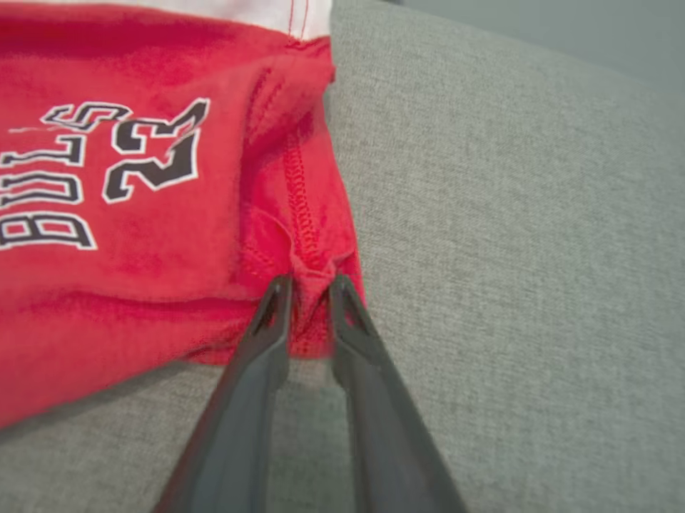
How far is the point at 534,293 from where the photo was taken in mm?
129

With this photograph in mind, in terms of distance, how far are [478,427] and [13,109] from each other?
17.3 centimetres

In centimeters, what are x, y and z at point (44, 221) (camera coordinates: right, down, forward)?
(-7.9, -0.9, 8.3)

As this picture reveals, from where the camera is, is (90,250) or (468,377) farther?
(468,377)

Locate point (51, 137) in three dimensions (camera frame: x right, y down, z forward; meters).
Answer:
(-0.086, -0.036, 0.093)

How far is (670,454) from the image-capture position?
118mm

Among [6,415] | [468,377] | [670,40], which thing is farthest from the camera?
[670,40]

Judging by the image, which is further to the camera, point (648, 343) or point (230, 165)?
point (648, 343)

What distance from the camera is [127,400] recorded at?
85mm

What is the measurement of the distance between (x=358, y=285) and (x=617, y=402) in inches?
3.58

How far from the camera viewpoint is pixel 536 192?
0.492 ft

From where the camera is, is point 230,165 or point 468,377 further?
point 468,377

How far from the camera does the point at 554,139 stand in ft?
0.552

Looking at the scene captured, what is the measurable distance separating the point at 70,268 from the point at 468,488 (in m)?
0.119

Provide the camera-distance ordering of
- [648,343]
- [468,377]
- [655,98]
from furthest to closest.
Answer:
[655,98]
[648,343]
[468,377]

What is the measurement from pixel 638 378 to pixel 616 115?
0.445ft

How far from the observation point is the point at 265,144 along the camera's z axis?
0.109 m

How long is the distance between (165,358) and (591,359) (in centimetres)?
13.2

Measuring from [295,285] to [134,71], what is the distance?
3.79 inches

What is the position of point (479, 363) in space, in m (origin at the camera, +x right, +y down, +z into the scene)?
(0.042, 0.033, 0.113)

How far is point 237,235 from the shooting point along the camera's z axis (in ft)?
0.291

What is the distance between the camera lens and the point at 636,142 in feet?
0.603

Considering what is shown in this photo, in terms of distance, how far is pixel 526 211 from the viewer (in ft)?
0.472
